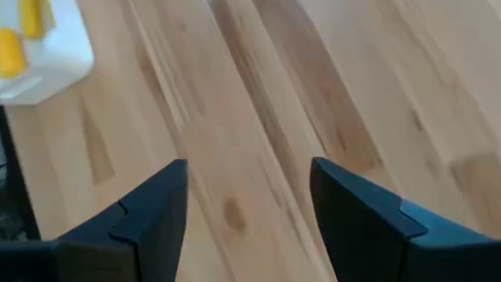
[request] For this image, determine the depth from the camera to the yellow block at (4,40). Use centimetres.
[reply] The depth is 42.0 cm.
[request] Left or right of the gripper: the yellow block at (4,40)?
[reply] From what I can see, left.
